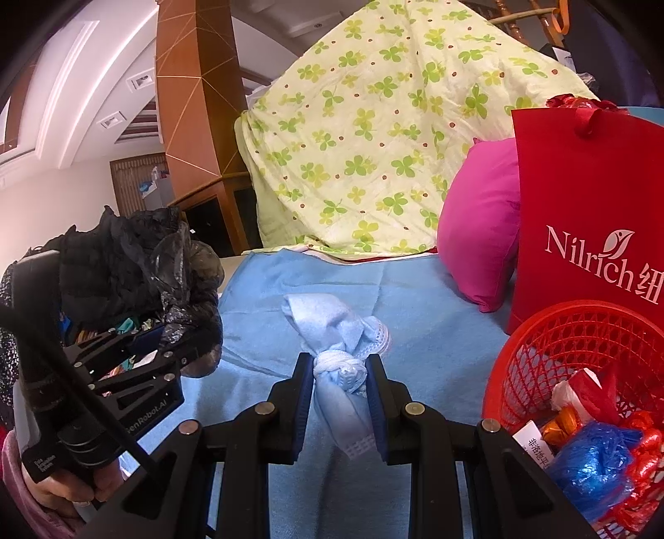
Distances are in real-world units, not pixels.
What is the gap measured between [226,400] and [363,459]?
262 mm

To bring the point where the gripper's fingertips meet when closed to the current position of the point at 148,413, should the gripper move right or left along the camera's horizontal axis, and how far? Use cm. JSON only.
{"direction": "left", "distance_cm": 9.6}

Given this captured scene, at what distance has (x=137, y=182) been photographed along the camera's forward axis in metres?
3.178

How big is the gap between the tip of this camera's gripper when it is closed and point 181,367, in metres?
0.111

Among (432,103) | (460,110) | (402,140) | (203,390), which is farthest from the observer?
(402,140)

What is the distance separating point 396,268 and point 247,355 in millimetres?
486

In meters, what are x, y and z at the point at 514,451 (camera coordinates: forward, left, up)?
(0.049, -0.052, -0.047)

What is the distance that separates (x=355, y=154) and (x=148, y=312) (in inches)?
41.34

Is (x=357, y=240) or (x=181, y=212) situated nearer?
(x=357, y=240)

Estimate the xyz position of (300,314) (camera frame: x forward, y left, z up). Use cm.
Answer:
(12.4, 1.8, -1.2)

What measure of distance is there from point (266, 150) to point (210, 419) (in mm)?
1181

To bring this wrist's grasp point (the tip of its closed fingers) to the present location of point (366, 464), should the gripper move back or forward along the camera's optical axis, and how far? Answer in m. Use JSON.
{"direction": "forward", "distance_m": 0.104}

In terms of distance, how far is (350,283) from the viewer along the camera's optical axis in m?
0.712

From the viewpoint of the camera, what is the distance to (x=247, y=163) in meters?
1.143

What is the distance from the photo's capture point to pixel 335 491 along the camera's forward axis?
206 millimetres

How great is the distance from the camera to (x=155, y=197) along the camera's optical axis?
3.363 meters

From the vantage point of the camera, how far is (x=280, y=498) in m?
0.204

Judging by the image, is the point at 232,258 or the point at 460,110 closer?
the point at 460,110

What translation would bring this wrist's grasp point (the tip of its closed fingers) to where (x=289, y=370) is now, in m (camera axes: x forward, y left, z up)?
(0.297, 0.083, -0.103)

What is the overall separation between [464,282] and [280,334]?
410 mm

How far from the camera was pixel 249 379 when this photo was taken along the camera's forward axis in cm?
42.5

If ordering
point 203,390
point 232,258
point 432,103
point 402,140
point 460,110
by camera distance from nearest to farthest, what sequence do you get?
1. point 203,390
2. point 460,110
3. point 432,103
4. point 402,140
5. point 232,258

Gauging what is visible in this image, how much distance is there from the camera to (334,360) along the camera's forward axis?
113 mm

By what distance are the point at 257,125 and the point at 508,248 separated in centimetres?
126.9

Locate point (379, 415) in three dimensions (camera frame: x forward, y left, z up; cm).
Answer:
(8.0, -1.5, -4.3)

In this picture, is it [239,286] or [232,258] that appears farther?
[232,258]

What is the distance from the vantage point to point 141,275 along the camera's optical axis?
706 millimetres
